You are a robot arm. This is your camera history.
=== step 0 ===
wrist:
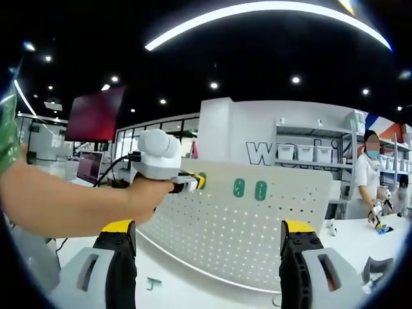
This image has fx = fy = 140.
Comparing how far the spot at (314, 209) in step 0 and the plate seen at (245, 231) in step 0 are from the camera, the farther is the plate seen at (245, 231) in step 0.
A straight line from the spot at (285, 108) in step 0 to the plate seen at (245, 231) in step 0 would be 286 centimeters long.
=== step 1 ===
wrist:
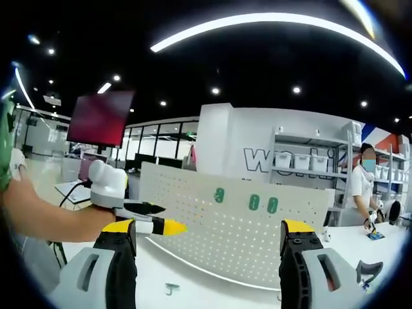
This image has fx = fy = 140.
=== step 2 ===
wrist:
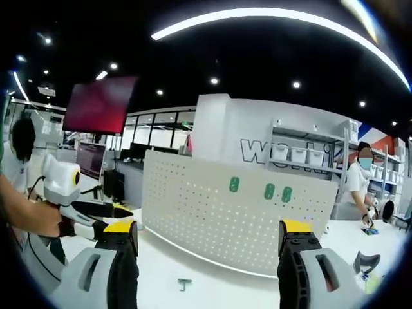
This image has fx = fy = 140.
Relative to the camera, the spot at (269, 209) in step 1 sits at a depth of 32 centimeters.
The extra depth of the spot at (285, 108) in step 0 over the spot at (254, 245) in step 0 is 210 centimeters.
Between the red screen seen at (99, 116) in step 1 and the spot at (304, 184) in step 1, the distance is 306 centimeters.
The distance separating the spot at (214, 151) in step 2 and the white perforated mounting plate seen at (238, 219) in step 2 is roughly 242 centimeters.
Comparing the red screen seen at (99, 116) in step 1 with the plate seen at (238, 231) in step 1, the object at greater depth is the red screen.
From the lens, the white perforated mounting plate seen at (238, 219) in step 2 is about 37 centimeters away.
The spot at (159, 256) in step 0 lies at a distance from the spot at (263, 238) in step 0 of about 38 centimeters.
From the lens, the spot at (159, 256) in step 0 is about 39 centimeters away.
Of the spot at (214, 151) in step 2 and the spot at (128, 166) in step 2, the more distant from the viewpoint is the spot at (214, 151) in step 2.
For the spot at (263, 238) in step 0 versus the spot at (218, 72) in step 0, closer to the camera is the spot at (263, 238) in step 0.
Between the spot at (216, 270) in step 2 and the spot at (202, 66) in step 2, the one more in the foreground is the spot at (216, 270) in step 2.
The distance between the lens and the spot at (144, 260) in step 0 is 34 centimeters.
